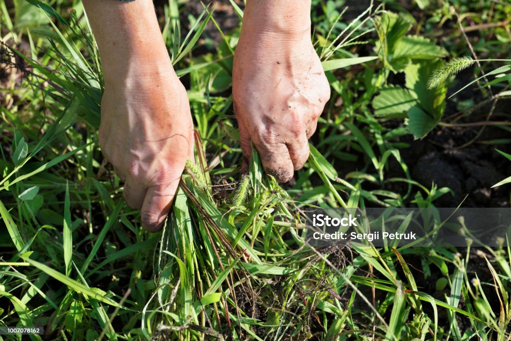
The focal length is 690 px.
Estimate depth: the serrated leaf @ <421, 89>. Answer in a sentence. Answer: The distance between the lens and the serrated leaf @ <421, 89> is 31 in.
Tell me the distance between the serrated leaf @ <421, 89> and the broad green leaf @ <69, 282>. Reply in plain English. Answer: Straight-line distance, the serrated leaf @ <421, 89> to the broad green leaf @ <69, 282>: 18 in.
How far is the spot at pixel <199, 244> to the spot at pixel <296, 54>? Answer in a sentence. Answer: The distance separating the spot at pixel <199, 244> and the spot at pixel <296, 54> is roughly 7 in.
